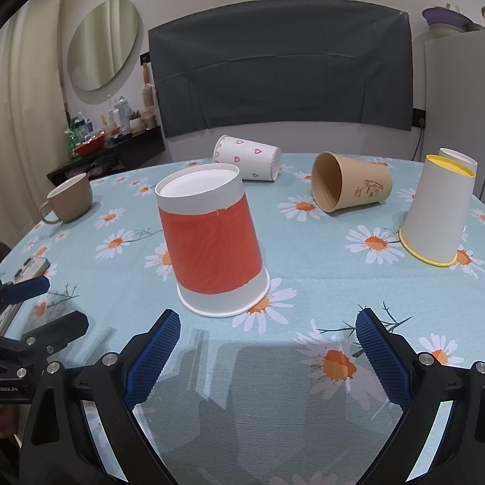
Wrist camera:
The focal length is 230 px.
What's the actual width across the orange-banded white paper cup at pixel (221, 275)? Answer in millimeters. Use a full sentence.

A gripper closing on the orange-banded white paper cup at pixel (221, 275) needs an opening of about 57 millimeters.

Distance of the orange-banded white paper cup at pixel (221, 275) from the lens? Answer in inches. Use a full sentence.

Measured from the camera, the orange-banded white paper cup at pixel (221, 275) is 5.5 inches away.

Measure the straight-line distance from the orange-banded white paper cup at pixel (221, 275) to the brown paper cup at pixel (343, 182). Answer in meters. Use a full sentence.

As the crow flies, the orange-banded white paper cup at pixel (221, 275) to the brown paper cup at pixel (343, 182) is 0.156 meters.

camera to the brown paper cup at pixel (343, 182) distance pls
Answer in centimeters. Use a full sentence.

Measured from the camera, the brown paper cup at pixel (343, 182) is 21.7 centimeters away.

